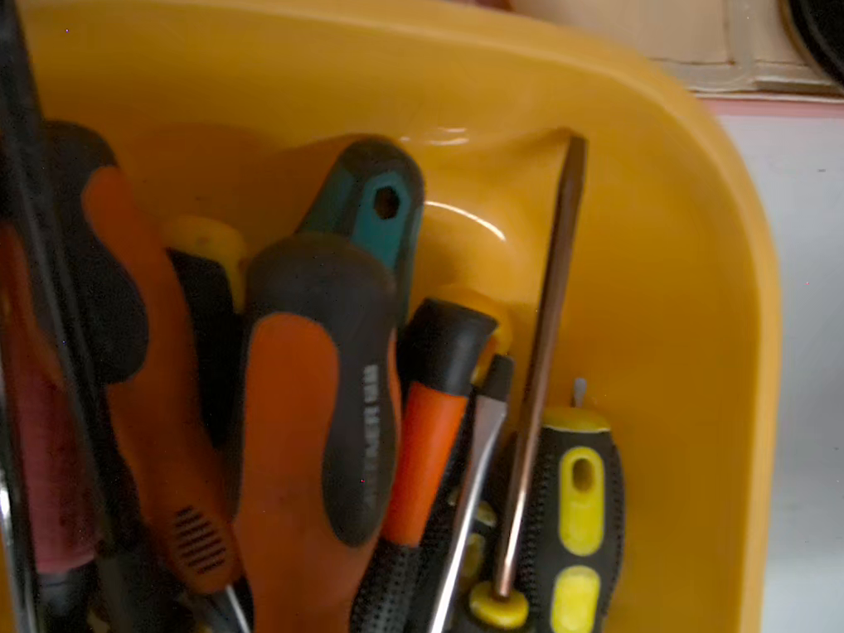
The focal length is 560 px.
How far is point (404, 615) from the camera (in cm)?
12.5
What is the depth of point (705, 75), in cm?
16.1
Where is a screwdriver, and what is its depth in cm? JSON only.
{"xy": [318, 393], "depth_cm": 8.8}
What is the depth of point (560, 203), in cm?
11.3
